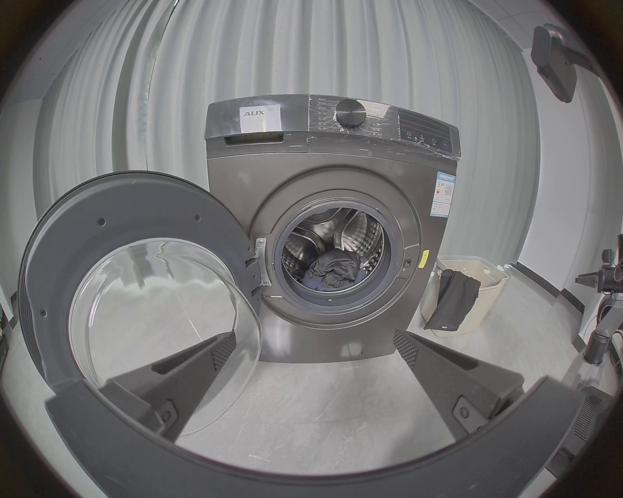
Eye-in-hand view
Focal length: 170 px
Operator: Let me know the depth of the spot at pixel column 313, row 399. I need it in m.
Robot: The z-distance from the camera to the spot at pixel column 313, row 399 is 0.47 m.
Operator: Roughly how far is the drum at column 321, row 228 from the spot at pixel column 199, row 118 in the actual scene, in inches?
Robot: Going straight from the drum at column 321, row 228 to the spot at pixel column 199, row 118 covers 35 in.
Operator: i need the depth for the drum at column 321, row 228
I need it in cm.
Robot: The depth of the drum at column 321, row 228 is 68 cm.
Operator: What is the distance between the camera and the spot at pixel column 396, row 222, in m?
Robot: The camera is separated from the spot at pixel column 396, row 222 by 0.38 m.
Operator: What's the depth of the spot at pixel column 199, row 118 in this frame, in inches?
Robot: From where the picture was taken, the spot at pixel column 199, row 118 is about 26 in away.
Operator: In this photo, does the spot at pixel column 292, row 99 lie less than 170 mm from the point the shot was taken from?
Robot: No.
